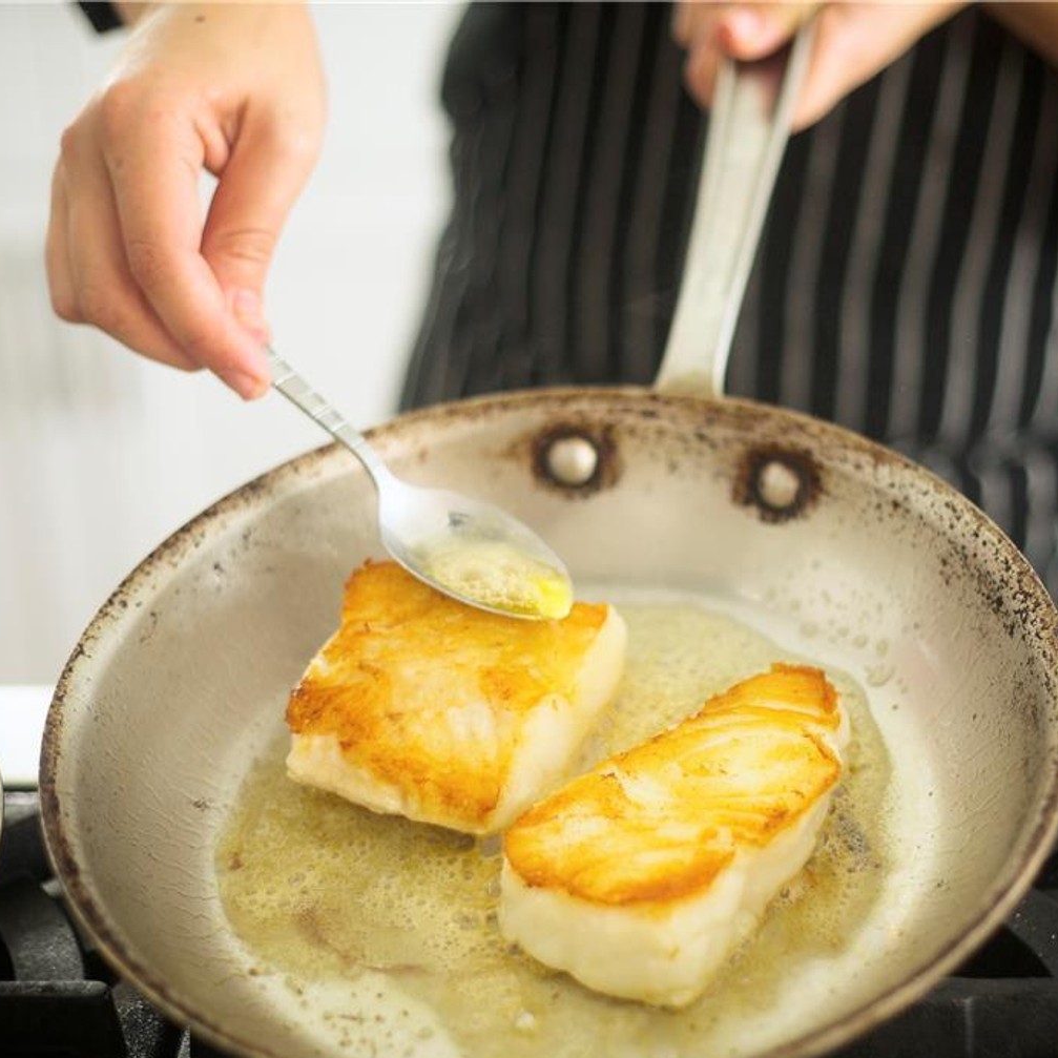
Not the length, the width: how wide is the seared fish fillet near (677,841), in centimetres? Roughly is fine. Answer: 5 centimetres
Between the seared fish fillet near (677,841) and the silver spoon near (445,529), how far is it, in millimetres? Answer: 149 millimetres
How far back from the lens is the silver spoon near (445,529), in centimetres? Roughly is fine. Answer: 65 centimetres
